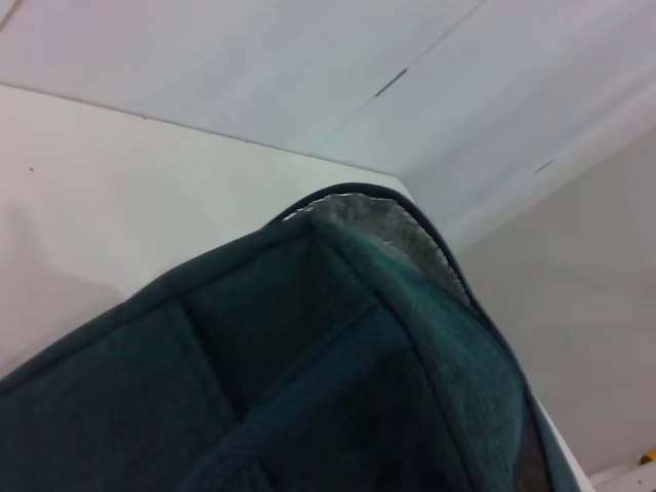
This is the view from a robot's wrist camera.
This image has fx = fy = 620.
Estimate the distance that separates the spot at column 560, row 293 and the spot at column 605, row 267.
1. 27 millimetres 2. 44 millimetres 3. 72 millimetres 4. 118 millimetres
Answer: 4
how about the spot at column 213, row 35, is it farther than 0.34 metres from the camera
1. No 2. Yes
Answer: 2
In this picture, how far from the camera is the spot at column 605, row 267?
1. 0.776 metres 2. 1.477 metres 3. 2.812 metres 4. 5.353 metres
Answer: 2
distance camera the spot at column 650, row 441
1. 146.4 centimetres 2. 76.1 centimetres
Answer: 1
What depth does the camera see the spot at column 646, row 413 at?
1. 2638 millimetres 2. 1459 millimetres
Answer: 2
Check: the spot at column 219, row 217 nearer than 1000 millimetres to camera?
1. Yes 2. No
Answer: 1
